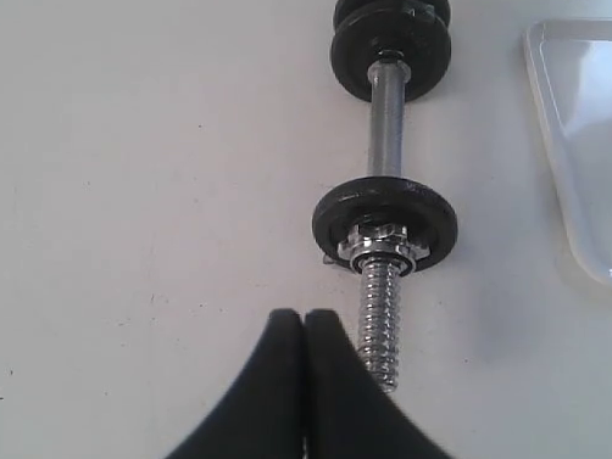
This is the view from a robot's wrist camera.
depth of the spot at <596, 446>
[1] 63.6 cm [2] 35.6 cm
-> 2
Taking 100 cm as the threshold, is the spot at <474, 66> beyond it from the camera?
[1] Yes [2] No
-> 2
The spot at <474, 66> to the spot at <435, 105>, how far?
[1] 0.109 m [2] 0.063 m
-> 2
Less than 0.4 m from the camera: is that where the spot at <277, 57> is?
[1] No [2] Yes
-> 1
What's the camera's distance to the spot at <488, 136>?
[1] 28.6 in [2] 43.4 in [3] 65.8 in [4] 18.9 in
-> 4
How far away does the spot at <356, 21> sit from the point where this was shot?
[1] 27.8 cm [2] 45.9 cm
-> 2
